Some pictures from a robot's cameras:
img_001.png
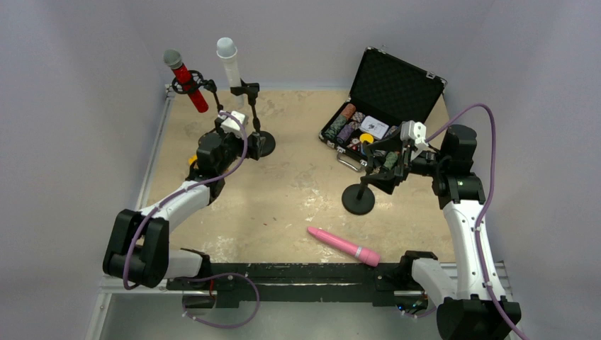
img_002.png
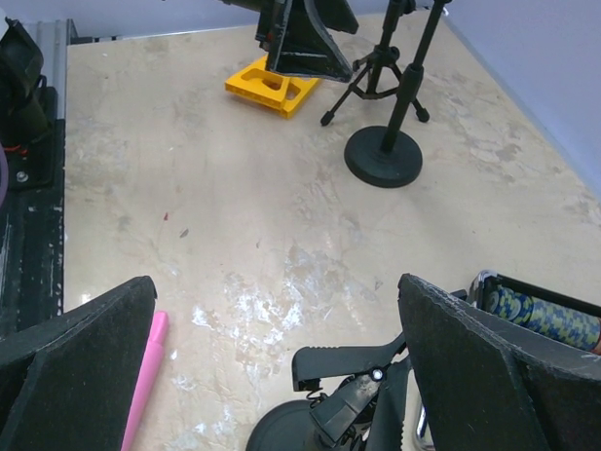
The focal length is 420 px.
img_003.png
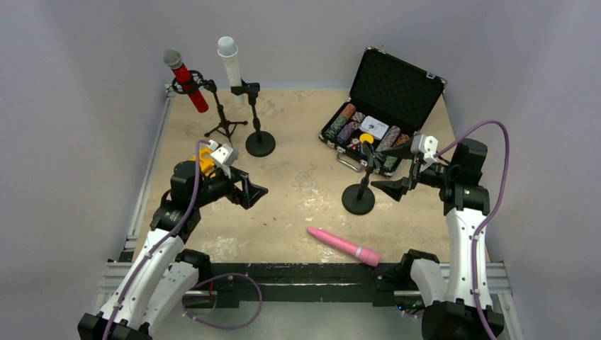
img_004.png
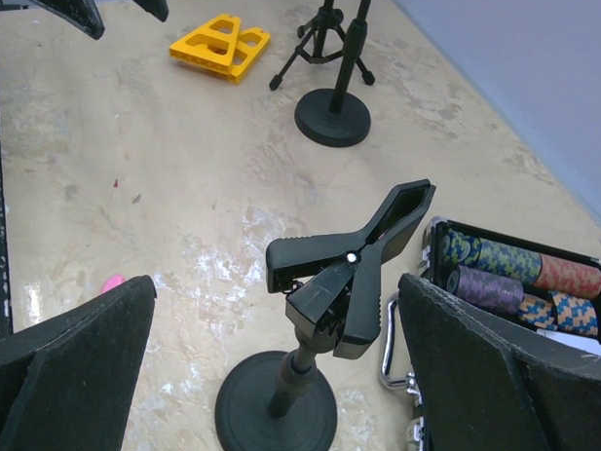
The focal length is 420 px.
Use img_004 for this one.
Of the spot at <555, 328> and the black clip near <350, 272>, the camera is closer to the black clip near <350, 272>.
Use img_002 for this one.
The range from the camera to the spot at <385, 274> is 504 millimetres.
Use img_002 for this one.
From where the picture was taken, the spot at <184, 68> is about 695 millimetres away.
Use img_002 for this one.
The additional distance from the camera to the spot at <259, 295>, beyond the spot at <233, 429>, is 83 millimetres.
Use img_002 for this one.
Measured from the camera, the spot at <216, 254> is 498 millimetres away.
